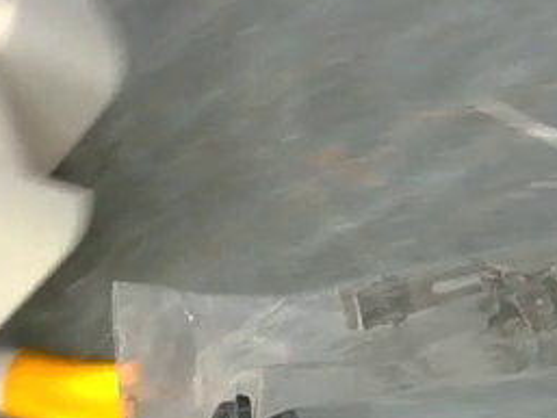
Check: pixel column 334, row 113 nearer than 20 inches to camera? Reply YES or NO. YES.
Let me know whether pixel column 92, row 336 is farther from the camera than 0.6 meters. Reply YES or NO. NO.
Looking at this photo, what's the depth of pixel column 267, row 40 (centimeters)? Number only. 46.6
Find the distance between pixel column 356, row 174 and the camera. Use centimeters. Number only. 41.0
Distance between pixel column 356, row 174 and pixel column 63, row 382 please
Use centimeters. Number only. 18.6
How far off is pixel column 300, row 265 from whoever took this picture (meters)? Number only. 0.416
